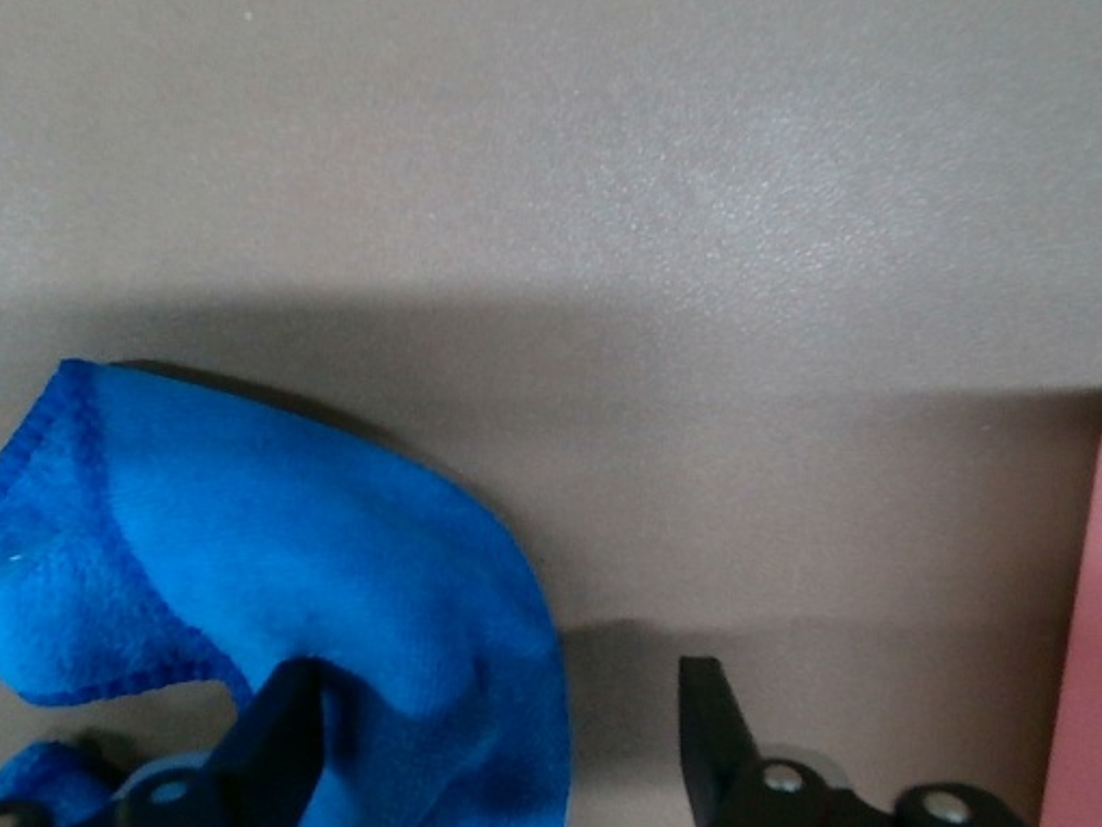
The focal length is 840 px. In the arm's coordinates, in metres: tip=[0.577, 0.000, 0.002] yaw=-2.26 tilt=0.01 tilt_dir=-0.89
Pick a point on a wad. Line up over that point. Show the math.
Wad: at (292, 581)
Spot straight below the gripper: (498, 691)
Error right in the image ~ -0.033 m
Error up in the image ~ 0.030 m
Image right, in the arm's axes = (cos(yaw), sin(yaw)) = (cos(-2.26), sin(-2.26)) = (-0.636, -0.772)
Image up, in the arm's axes = (-sin(yaw), cos(yaw)) = (0.772, -0.636)
Move = error right * image right + error up * image up = -0.033 * (-0.636, -0.772) + 0.030 * (0.772, -0.636) = (0.044, 0.006) m
Goal = tip + move = (0.577, 0.000) + (0.044, 0.006) = (0.621, 0.006) m
Distance to move = sqrt(0.044**2 + 0.006**2) = 0.044 m
Lined up before moving (within 0.02 m)? 0.044 >= 0.02, so no
